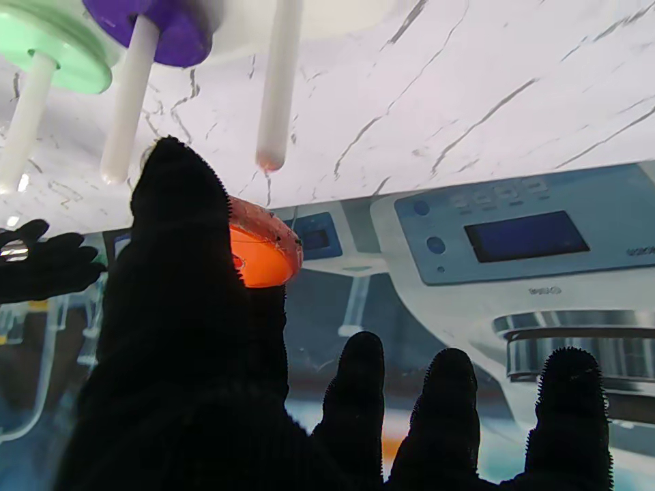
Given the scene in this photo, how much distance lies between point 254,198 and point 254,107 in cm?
17.9

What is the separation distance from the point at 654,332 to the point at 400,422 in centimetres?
29.3

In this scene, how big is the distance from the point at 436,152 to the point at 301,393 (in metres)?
0.39

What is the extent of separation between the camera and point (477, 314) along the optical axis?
0.47m

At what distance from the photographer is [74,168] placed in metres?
0.41

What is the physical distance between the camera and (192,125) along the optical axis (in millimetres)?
298

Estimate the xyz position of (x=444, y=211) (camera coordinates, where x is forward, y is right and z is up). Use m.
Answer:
(0.548, 0.174, 0.050)

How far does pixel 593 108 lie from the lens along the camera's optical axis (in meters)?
0.22

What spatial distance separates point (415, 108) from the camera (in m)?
0.24

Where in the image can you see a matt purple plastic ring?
(177, 31)

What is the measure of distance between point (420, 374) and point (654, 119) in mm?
351

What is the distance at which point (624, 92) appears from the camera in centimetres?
20.2

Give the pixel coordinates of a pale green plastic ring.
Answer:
(58,47)

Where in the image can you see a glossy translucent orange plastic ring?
(263, 246)

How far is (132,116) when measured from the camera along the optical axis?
0.534 ft

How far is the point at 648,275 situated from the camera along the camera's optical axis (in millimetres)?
392

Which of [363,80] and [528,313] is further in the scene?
[528,313]

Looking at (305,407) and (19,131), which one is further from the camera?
(305,407)

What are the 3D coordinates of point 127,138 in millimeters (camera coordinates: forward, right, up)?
(161, -83, 45)

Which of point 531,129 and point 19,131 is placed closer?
point 19,131
